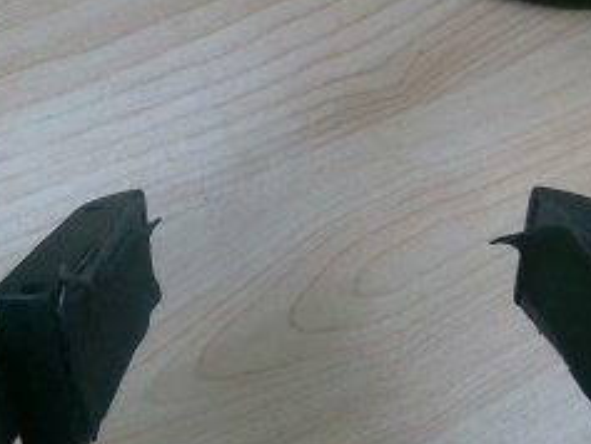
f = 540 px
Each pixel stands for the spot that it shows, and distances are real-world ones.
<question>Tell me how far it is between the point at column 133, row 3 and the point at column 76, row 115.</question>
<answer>As the crow flies, the point at column 133, row 3 to the point at column 76, row 115 is 1.8 in.</answer>
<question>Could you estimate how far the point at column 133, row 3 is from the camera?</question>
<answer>The depth of the point at column 133, row 3 is 7.4 in.</answer>
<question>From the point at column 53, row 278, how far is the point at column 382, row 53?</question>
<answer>Between the point at column 53, row 278 and the point at column 382, row 53, the distance is 5.7 in.</answer>
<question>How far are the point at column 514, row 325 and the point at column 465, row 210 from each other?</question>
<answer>The segment joining the point at column 514, row 325 and the point at column 465, row 210 has a length of 1.5 in.</answer>
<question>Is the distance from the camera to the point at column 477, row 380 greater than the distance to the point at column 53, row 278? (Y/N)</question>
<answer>Y</answer>
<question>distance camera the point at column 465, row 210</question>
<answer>The range from the camera to the point at column 465, row 210 is 6.8 in.</answer>
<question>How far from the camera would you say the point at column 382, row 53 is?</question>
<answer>The point at column 382, row 53 has a depth from the camera of 7.4 in.</answer>
